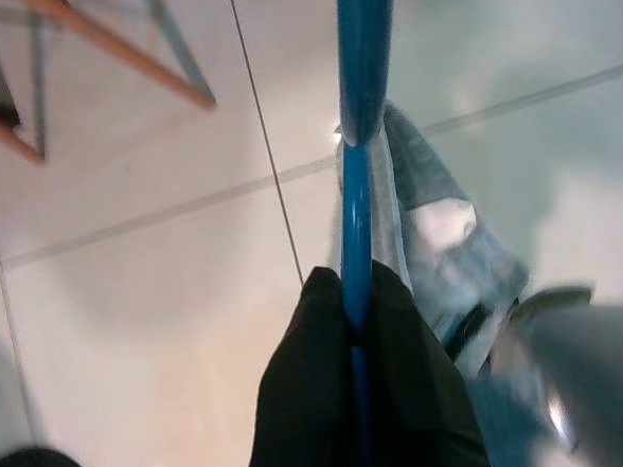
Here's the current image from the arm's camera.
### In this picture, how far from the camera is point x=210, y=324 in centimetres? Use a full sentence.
The distance from the camera to point x=210, y=324 is 65.5 cm.

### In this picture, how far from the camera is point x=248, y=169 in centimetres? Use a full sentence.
The distance from the camera to point x=248, y=169 is 64.1 cm.

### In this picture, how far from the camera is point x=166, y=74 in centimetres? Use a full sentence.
The distance from the camera to point x=166, y=74 is 58.9 cm.

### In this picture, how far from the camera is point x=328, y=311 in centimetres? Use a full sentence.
The distance from the camera to point x=328, y=311 is 8.0 cm.

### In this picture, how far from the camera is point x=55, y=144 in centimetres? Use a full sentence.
The distance from the camera to point x=55, y=144 is 72.3 cm.

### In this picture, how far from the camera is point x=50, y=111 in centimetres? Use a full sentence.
The distance from the camera to point x=50, y=111 is 72.3 cm.

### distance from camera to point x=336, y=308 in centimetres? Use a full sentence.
Point x=336, y=308 sits 8.0 cm from the camera.

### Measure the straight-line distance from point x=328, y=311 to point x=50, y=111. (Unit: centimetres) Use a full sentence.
The direct distance between point x=328, y=311 and point x=50, y=111 works out to 80.9 cm.

